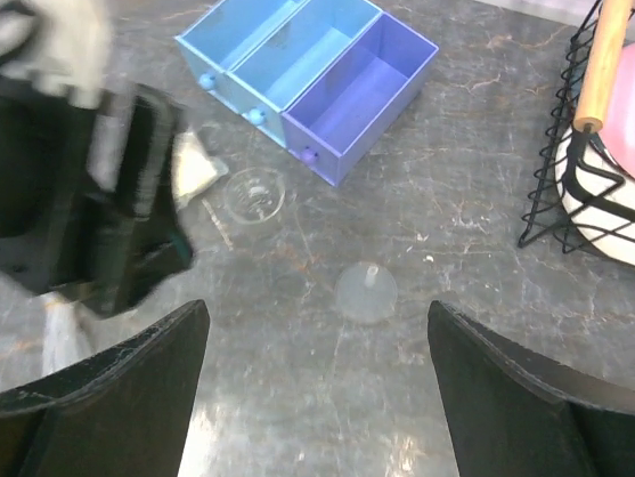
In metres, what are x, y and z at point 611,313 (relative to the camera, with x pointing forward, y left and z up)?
(0.442, -0.298, -0.076)

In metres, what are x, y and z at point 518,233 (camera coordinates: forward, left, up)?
(0.473, -0.215, 0.005)

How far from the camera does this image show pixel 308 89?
1.485 feet

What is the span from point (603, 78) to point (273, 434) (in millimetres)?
397

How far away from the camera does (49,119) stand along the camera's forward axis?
0.165m

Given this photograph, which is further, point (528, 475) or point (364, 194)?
point (364, 194)

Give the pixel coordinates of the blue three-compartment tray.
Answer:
[308,71]

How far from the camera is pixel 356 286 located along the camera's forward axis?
46.2cm

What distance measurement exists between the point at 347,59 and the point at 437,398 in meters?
0.361

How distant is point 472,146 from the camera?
0.507 metres

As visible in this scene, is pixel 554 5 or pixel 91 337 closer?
pixel 91 337

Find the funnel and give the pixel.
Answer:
(366, 293)

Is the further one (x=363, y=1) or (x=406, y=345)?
(x=363, y=1)

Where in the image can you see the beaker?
(253, 193)

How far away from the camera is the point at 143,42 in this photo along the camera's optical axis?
1.878ft

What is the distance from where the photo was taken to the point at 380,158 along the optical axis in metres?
0.507

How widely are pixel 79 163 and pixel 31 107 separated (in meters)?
0.026

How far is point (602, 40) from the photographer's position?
12.08 inches

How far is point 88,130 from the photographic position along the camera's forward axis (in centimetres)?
16.7

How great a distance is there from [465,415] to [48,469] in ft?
0.296
